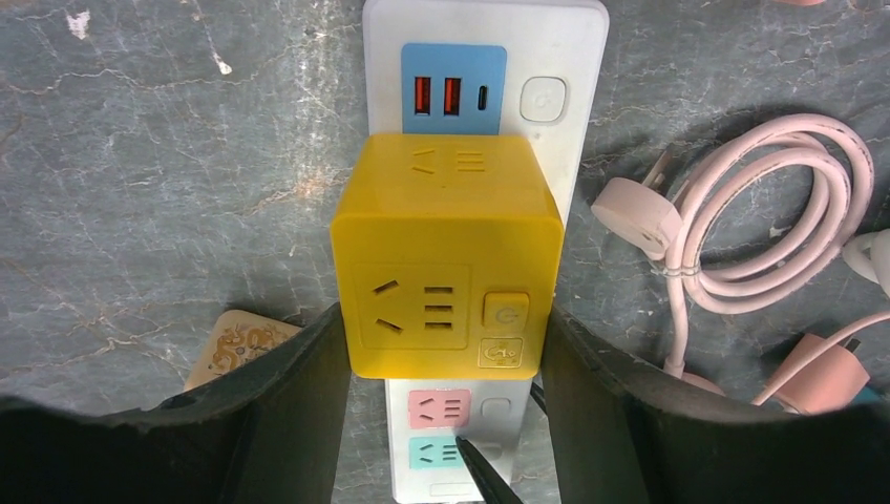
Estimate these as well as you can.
- Is the yellow cube plug narrow enough for fingers limited to a 79 mm opening?
= Yes
- To get to the white power strip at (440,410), what vertical direction in the photo does the yellow cube plug need to move in?
= down
- If the robot picked up the white power strip and carried it to the yellow cube plug, would that object end up farther from the camera or closer to it than where it started?
= closer
